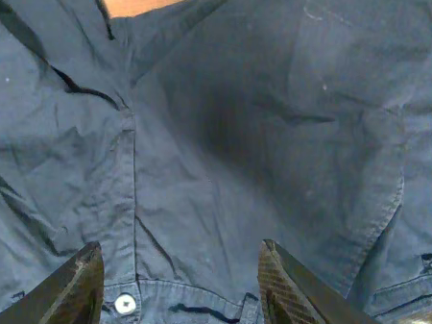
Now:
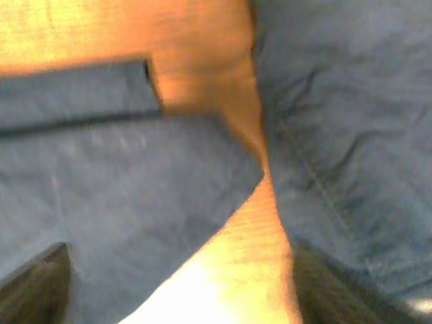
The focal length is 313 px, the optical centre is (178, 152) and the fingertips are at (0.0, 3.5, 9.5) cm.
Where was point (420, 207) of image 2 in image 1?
[402, 229]
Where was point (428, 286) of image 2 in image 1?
[415, 304]
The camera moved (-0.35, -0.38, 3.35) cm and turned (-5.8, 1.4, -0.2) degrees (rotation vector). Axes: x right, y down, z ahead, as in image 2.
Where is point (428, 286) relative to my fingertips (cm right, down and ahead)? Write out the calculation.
In image 1: (415, 304)
Lens distortion: small
Corrected for the turn = (415, 304) rotated by (5.8, -1.4, 0.2) degrees = (393, 265)
Disparity in x = 393 - 428 = -35 px
Pixels from centre = 393 - 178 = 215 px
Depth = (focal length · move right - pixels from centre · move ahead) / disparity = (313 · (-0.35) - 215 · 3.35) / (-35) = (-109.55 - 720.25) / (-35) = -829.8 / (-35) = 23.7 cm
Right of the camera ≈ 19.2 cm
Down from the camera ≈ 10.2 cm
From the fingertips = (right, down, depth) - fingertips = (19.2, 10.2, 23.7) - (0.0, 3.5, 9.5) = (19.2, 6.7, 14.2) cm
Between the fingers? no
